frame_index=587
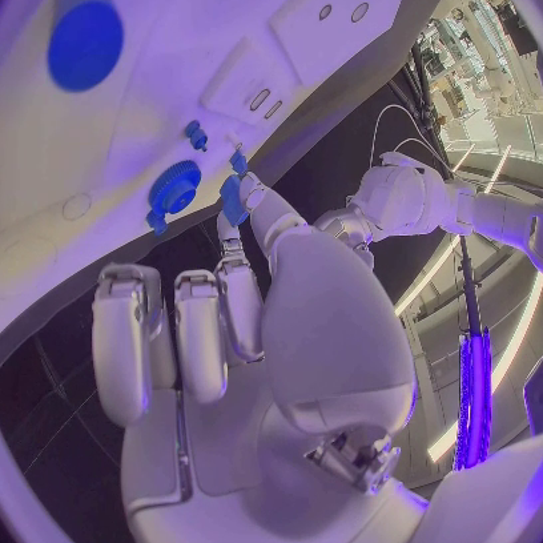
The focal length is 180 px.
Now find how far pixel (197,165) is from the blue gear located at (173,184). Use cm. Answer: 3.7
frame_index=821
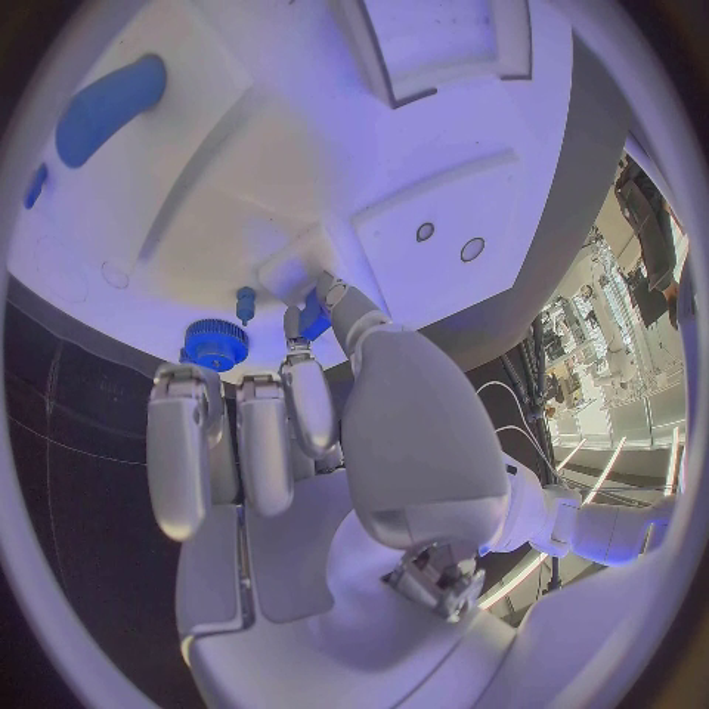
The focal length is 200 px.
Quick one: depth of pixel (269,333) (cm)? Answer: 18.5
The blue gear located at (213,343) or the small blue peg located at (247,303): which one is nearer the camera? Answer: small blue peg
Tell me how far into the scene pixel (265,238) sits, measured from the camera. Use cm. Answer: 10.6
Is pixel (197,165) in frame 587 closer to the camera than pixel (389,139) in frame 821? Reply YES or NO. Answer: NO.
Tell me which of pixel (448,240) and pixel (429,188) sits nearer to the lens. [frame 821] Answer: pixel (429,188)
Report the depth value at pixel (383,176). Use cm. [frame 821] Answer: 9.0
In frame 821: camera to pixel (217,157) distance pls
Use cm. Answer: 6.2
